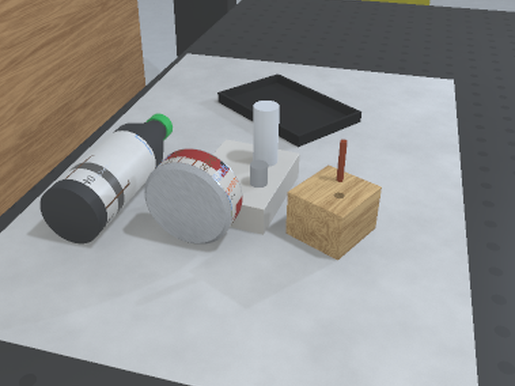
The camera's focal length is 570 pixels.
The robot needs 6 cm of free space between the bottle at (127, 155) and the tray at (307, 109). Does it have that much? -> Yes
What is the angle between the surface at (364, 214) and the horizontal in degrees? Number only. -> 90
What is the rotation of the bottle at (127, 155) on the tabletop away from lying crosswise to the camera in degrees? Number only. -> 73
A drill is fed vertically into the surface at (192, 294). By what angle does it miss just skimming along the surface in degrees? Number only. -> 90
